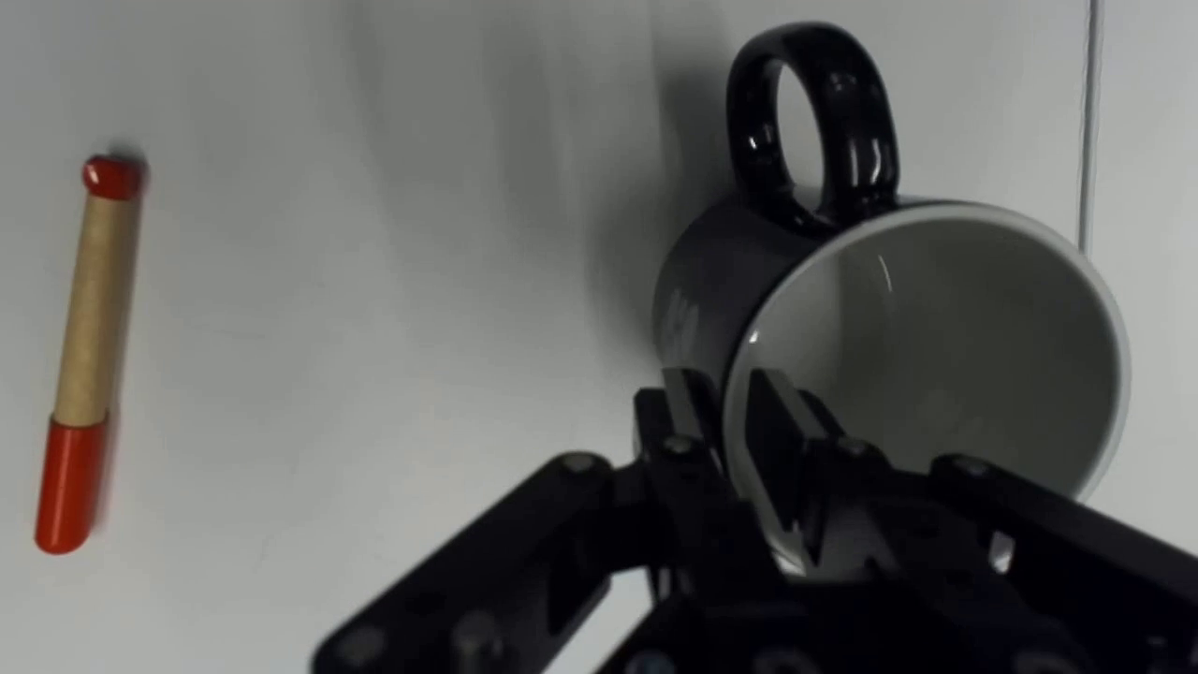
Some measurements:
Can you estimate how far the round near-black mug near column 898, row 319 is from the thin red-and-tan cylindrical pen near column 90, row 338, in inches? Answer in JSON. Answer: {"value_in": 10.2}
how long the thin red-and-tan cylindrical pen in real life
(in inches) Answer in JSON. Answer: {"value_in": 5.3}
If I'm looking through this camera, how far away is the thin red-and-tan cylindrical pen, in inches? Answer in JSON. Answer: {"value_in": 8.6}
